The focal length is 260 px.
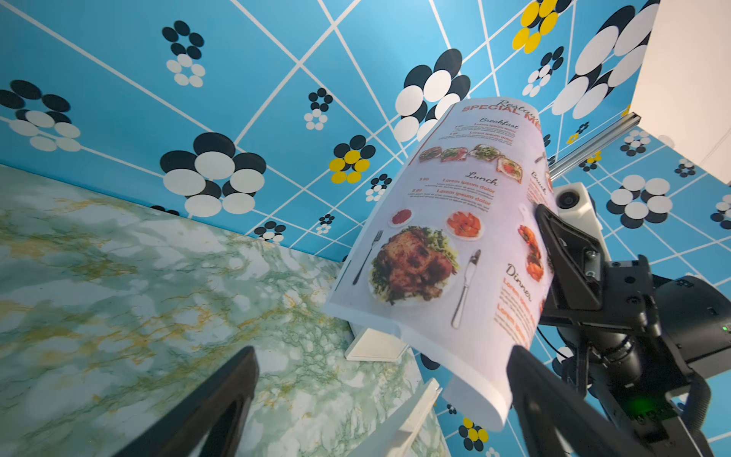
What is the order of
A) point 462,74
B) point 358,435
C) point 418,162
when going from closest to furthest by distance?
point 418,162, point 462,74, point 358,435

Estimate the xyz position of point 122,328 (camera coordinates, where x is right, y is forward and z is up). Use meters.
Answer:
(-0.319, 0.319, -0.133)

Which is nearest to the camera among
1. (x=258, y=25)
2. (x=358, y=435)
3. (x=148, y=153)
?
(x=258, y=25)

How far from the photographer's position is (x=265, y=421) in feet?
1.29

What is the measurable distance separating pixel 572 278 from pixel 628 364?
122 mm

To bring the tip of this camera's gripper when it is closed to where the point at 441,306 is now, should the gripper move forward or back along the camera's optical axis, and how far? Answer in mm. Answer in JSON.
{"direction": "forward", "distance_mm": 48}

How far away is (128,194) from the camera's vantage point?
1.317 ft

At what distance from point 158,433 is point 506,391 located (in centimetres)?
14.0

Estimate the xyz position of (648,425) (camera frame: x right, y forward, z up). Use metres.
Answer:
(0.240, 0.227, -0.177)

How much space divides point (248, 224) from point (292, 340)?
244mm

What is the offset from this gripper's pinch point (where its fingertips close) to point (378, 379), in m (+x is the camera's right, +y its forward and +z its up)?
(0.002, 0.563, -0.346)

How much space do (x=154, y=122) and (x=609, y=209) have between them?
1034 mm

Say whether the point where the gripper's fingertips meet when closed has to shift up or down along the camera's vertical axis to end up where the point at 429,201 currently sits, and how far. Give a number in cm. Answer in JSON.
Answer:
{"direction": "up", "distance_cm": 6.0}

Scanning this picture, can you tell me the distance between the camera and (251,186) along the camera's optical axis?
1.554 feet

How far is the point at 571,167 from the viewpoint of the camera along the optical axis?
79.6 centimetres

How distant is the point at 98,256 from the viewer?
338 mm

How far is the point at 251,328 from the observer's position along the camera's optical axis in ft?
1.49

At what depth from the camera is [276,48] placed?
33.1 cm

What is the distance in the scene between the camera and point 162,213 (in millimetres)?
436

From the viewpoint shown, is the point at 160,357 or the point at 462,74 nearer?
the point at 160,357

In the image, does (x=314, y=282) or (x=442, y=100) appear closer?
(x=442, y=100)

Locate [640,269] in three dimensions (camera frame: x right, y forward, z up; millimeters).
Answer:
(215, 208, -42)

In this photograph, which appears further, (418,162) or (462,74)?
(462,74)

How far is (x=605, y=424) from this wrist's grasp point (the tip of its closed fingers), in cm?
6.4

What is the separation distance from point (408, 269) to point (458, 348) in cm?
4.8

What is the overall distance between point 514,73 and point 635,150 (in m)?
0.53

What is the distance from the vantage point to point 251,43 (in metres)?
0.32
